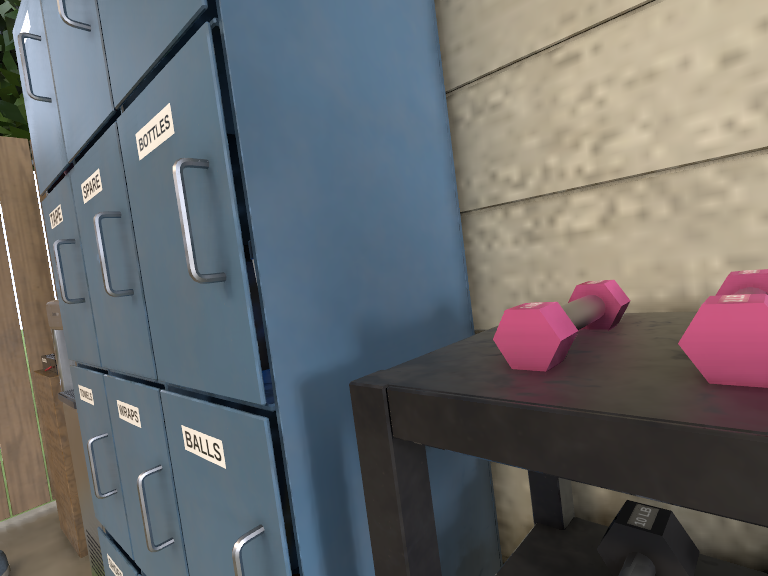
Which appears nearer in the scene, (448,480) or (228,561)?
(228,561)

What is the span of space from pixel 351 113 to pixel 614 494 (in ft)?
2.105

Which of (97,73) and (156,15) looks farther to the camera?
(97,73)

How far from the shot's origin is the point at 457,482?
26.38 inches

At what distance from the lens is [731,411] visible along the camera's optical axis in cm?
22.5

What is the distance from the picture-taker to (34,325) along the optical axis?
6.824ft

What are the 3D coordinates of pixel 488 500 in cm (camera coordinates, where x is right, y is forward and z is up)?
(17.8, 73.2, -36.2)

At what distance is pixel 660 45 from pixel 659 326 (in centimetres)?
33.9

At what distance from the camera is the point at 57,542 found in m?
1.765

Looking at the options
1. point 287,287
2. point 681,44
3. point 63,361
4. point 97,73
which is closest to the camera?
point 287,287

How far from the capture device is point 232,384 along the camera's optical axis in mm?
478

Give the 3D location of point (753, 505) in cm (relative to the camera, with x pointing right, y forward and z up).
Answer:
(17.3, 20.1, -10.2)

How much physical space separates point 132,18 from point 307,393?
511 mm

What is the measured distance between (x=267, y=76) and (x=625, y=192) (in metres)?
0.461

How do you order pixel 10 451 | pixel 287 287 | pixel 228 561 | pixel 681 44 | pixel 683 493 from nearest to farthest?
1. pixel 683 493
2. pixel 287 287
3. pixel 681 44
4. pixel 228 561
5. pixel 10 451

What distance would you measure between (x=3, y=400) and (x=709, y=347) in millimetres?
2648

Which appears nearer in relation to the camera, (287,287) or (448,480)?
(287,287)

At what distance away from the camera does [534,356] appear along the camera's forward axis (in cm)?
34.4

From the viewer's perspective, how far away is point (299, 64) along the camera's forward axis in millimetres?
495

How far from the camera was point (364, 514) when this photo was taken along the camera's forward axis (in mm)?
526

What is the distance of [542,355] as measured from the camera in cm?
33.9

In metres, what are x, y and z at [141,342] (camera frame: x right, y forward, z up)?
(-0.377, 0.668, -0.085)

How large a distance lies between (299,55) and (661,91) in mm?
433
